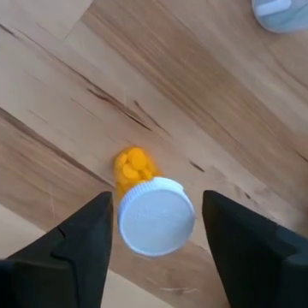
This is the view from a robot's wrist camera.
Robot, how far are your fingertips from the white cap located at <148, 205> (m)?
0.020 m
